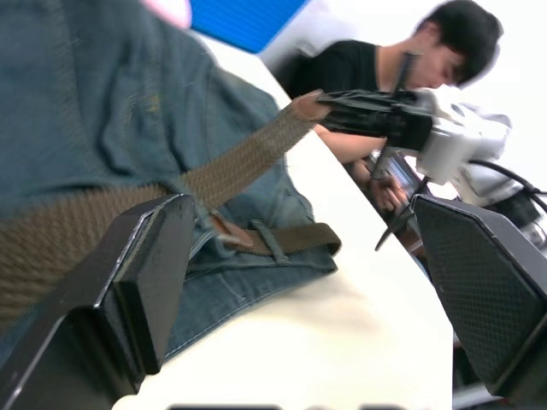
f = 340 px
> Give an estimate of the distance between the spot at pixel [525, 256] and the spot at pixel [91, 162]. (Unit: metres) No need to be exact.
0.24 m
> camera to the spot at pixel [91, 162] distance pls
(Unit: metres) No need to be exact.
0.23 m
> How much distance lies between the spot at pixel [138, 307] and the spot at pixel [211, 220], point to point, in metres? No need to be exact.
0.20 m
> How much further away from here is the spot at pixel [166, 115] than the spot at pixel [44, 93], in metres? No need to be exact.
0.07 m
